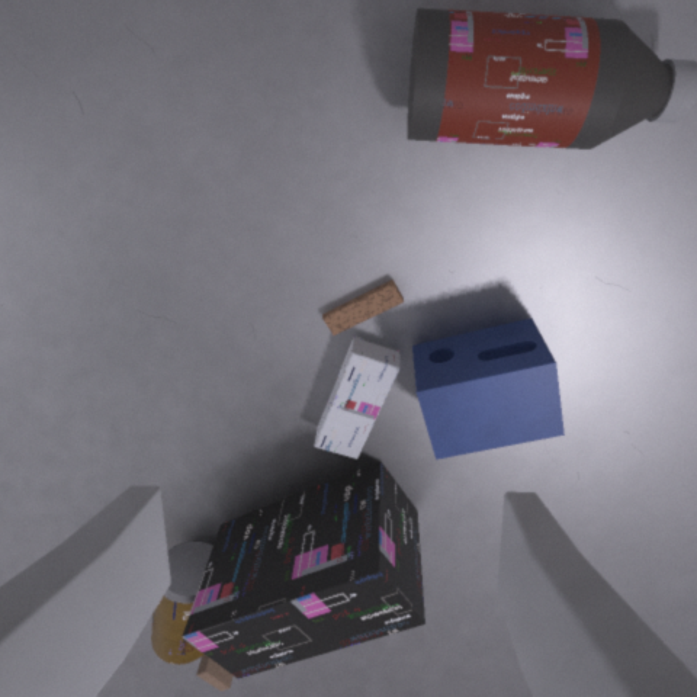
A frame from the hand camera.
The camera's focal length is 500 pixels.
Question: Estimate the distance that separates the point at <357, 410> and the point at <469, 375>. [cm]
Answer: 9.9

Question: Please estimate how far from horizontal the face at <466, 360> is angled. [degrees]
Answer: 90

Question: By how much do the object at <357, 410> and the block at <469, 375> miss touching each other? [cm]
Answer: 1.0

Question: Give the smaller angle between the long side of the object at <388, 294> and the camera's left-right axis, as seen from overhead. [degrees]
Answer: 30

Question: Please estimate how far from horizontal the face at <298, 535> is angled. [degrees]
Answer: 90

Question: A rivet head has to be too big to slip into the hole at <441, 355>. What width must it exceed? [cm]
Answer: 1.9

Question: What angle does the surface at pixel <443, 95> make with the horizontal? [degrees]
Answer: 10

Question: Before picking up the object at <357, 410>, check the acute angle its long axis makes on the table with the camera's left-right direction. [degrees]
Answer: 71

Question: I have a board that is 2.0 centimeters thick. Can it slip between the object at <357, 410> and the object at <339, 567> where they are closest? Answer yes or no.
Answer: yes

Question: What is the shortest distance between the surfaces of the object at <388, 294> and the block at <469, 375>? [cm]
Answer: 3.9

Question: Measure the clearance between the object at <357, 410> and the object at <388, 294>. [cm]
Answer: 1.0

